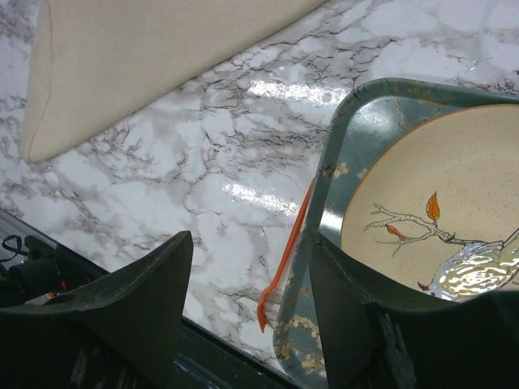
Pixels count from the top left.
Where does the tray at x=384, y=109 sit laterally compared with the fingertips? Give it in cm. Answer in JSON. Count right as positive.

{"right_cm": 10.9}

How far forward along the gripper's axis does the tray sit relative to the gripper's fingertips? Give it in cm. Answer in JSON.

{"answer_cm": 14.2}

